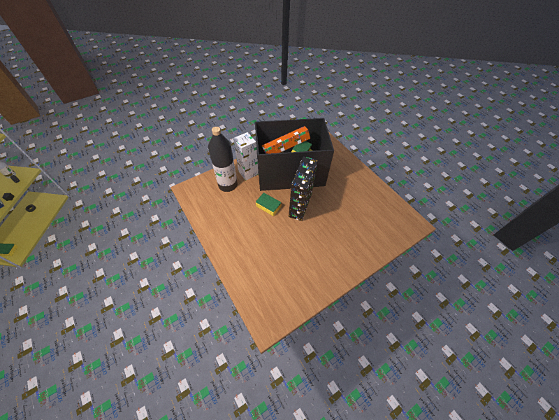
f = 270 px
Report the depth value at the spot at (x=34, y=265). Answer in a sentence.
Looking through the camera, the spot at (x=34, y=265) is about 1752 mm away.
I'd like the distance from the camera to the spot at (x=229, y=167). Answer in a sentence.
The spot at (x=229, y=167) lies at roughly 1111 mm from the camera.
I need to know: is the box at (x=286, y=141) nearer the camera than the spot at (x=374, y=346) is?
yes
Report the depth value at the sponge at (x=268, y=204). Answer in a sentence.
Seen from the camera, the sponge at (x=268, y=204) lies at a depth of 1147 mm.
The spot at (x=240, y=121) and the spot at (x=325, y=129): which is further from the camera? Answer in a sentence.
Of the pair the spot at (x=240, y=121) and the spot at (x=325, y=129), the one farther out is the spot at (x=240, y=121).
